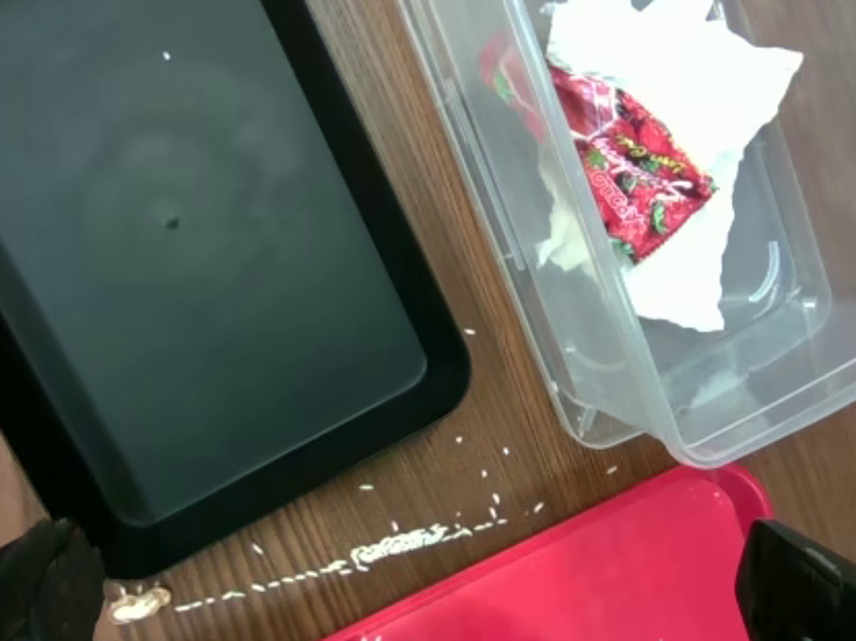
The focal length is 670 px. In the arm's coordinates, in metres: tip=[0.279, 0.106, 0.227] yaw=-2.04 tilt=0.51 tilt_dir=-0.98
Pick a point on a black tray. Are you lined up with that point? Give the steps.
Black tray: at (205, 336)
Where the gripper would land: (285, 380)
Gap right in the picture ~ -0.038 m
Gap up in the picture ~ 0.021 m
Picture right, in the arm's axes = (cos(yaw), sin(yaw)) = (cos(-2.04), sin(-2.04)) = (-0.452, -0.892)
Picture up, in the arm's axes = (-sin(yaw), cos(yaw)) = (0.892, -0.452)
Move = gap right * picture right + gap up * picture up = -0.038 * (-0.452, -0.892) + 0.021 * (0.892, -0.452) = (0.036, 0.024) m
New position = tip + move = (0.279, 0.106) + (0.036, 0.024) = (0.315, 0.130) m
Distance to move = sqrt(0.036**2 + 0.024**2) = 0.043 m
Lined up (within 0.02 m)? 0.043 >= 0.02, so no
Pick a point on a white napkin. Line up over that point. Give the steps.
White napkin: at (710, 81)
Where the gripper would land: (285, 380)
Gap right in the picture ~ 0.209 m
Gap up in the picture ~ 0.152 m
Picture right, in the arm's axes = (cos(yaw), sin(yaw)) = (cos(-2.04), sin(-2.04)) = (-0.452, -0.892)
Picture up, in the arm's axes = (-sin(yaw), cos(yaw)) = (0.892, -0.452)
Move = gap right * picture right + gap up * picture up = 0.209 * (-0.452, -0.892) + 0.152 * (0.892, -0.452) = (0.041, -0.255) m
New position = tip + move = (0.279, 0.106) + (0.041, -0.255) = (0.320, -0.149) m
Distance to move = sqrt(0.041**2 + (-0.255)**2) = 0.258 m
Lined up to begin with (within 0.02 m)? 0.258 >= 0.02, so no
